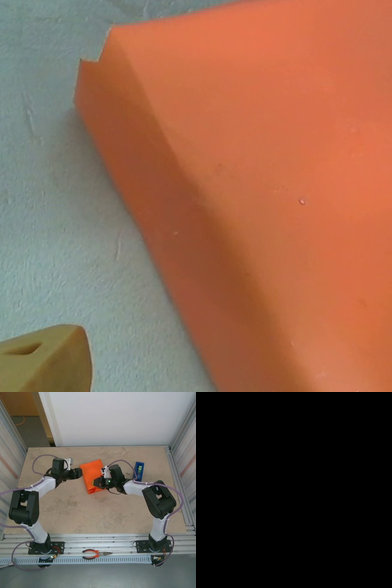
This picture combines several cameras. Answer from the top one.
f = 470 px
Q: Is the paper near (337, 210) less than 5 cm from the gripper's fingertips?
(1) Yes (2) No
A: 2
